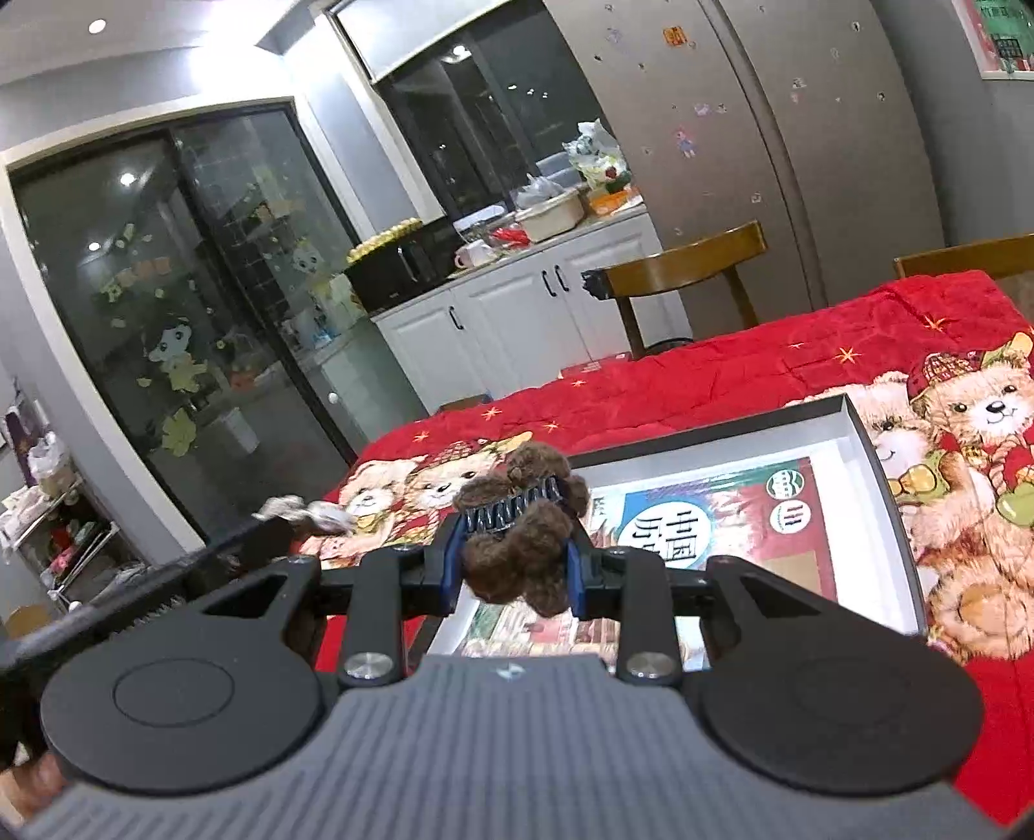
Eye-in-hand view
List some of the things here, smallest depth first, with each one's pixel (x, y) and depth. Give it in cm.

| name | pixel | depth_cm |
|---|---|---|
| colorful printed book | [771, 517] | 30.2 |
| red tablecloth | [915, 336] | 36.4 |
| gray refrigerator | [797, 118] | 96.0 |
| wooden chair | [682, 267] | 107.2 |
| glass sliding door | [182, 348] | 148.3 |
| white cabinet | [661, 317] | 179.5 |
| glass sliding door | [268, 212] | 193.6 |
| black microwave oven | [421, 261] | 201.4 |
| white cabinet | [525, 331] | 201.4 |
| white mug | [477, 253] | 201.9 |
| white cabinet | [428, 337] | 218.7 |

